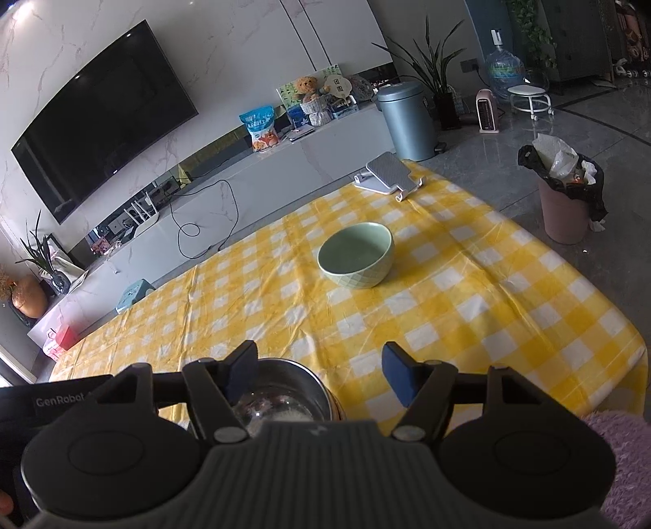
[request] Measure the straight-line distance from the point at (341, 139) to the phone stand @ (386, 173). Use centimetres. Format: JSON
[reply] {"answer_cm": 112.2}
[request] At which pixel can you see a yellow checked cloth, and how far away, in centimetres? Format: JSON
[reply] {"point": [359, 319], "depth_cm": 34.9}
[request] Find a pink trash bin. Give the pixel, then the depth in centimetres. Format: JSON
[reply] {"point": [565, 207], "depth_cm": 62.2}
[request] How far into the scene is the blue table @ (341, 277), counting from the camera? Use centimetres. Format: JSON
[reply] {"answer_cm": null}
